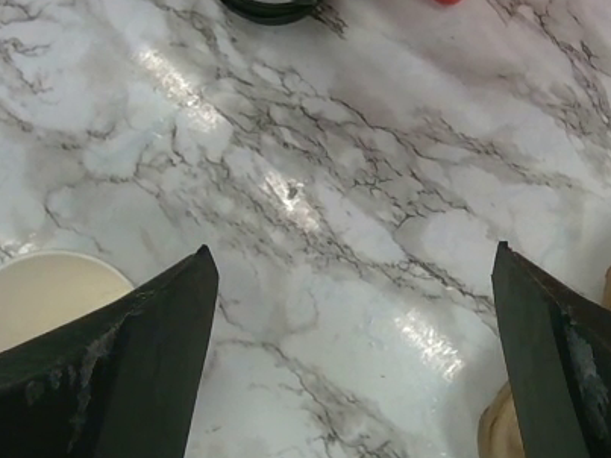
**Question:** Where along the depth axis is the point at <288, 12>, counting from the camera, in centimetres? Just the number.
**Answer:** 39.9

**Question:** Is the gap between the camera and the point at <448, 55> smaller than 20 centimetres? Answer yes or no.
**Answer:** no

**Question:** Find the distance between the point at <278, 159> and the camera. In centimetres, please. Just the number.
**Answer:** 41.0

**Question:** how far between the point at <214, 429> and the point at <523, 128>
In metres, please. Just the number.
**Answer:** 0.287

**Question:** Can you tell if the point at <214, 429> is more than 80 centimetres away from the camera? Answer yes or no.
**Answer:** no

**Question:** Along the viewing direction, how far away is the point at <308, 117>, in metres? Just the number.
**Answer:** 0.413

